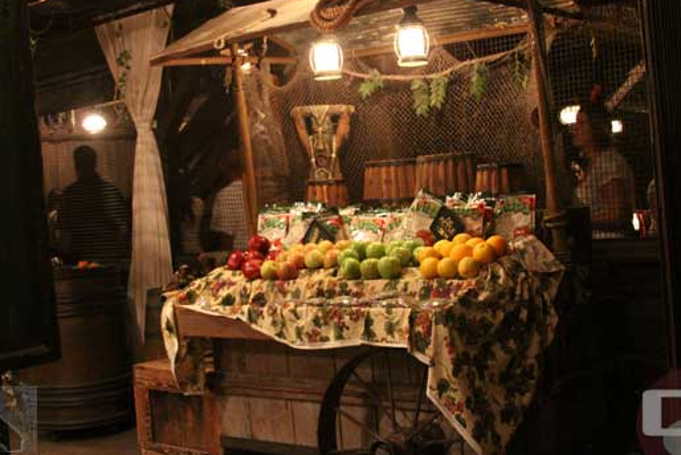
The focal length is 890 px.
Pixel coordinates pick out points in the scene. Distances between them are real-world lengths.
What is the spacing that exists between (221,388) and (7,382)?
3114 mm

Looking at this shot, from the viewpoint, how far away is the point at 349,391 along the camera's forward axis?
19.2ft

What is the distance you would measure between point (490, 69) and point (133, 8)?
14.2ft

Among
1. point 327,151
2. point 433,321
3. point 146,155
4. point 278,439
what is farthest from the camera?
point 146,155

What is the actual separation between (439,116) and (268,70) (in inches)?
62.8

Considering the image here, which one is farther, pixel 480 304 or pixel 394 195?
pixel 394 195

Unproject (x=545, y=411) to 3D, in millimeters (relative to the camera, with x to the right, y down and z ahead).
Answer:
(1279, 1151, 5567)

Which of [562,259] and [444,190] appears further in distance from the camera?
[444,190]

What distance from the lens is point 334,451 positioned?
18.9 ft

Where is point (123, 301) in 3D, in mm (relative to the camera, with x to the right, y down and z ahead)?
(-2074, 710, 8608)

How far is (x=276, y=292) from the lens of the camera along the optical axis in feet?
20.1

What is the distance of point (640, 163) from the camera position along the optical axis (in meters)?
6.48

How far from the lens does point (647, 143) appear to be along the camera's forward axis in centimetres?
649

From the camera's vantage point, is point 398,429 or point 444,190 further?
point 444,190

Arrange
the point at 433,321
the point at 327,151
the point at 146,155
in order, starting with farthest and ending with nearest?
the point at 146,155 > the point at 327,151 > the point at 433,321

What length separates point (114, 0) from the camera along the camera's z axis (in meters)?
9.81

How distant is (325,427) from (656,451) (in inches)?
81.5

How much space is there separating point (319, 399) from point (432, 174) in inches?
75.4

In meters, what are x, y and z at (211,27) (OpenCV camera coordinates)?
(-1.08, -1.68, 7.48)

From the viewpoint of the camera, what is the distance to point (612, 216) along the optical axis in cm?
657

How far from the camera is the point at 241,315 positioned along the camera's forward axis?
240 inches

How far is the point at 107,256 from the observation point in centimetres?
1096

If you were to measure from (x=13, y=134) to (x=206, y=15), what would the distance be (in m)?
7.72
